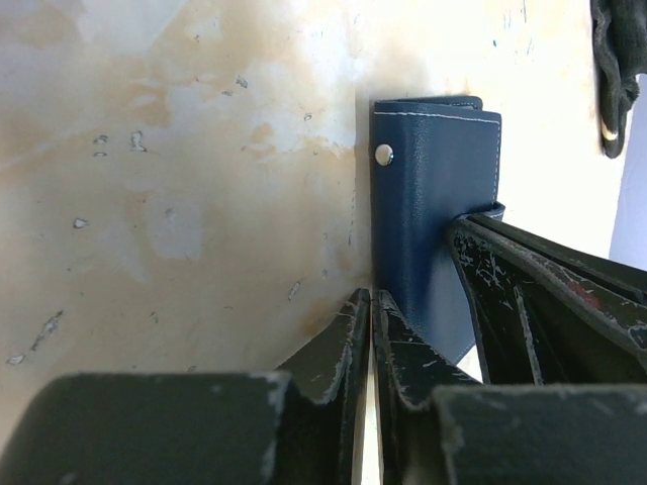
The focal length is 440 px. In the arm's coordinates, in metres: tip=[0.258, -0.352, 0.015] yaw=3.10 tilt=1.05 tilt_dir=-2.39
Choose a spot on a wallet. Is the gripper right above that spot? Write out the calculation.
Wallet: at (434, 133)
Going straight down, the gripper lands at: (368, 299)
Offset right in the image ≈ 0.016 m
Offset up in the image ≈ 0.055 m
Image right, in the arm's axes = (cos(yaw), sin(yaw)) = (cos(3.10), sin(3.10)) = (-0.999, 0.042)
Image up, in the arm's axes = (-sin(yaw), cos(yaw)) = (-0.042, -0.999)
Move = offset right · image right + offset up · image up = 0.016 · (-0.999, 0.042) + 0.055 · (-0.042, -0.999) = (-0.018, -0.054) m
Goal = tip + move = (0.258, -0.352) + (-0.018, -0.054) = (0.240, -0.406) m
Distance to move = √((-0.018)² + (-0.054)²) = 0.057 m
Lined up (within 0.02 m)? 0.057 ≥ 0.02, so no
